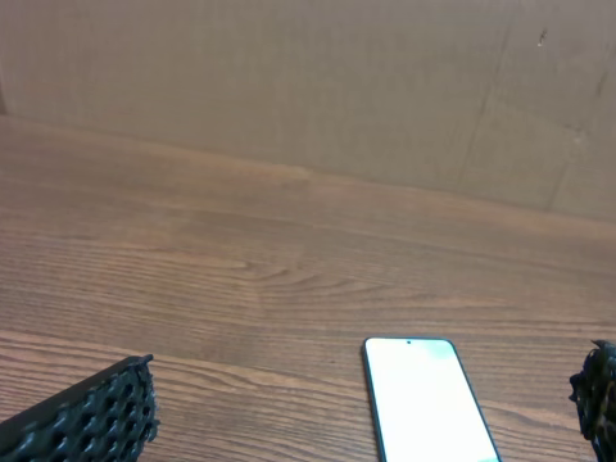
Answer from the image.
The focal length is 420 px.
<question>I want to know how far the phone at (429, 421) is from the camera. I need it in centimeters. Just the number.</question>
<answer>27.3</answer>
<question>Is the gripper more to the left than the phone at (429, 421) is? Write 1 for yes and 0 for no.</question>
<answer>1</answer>
<question>Report the phone at (429, 421)'s offset above or below the gripper's aim line in the gripper's frame. I need it in centimeters.</question>
<answer>16.0 down</answer>
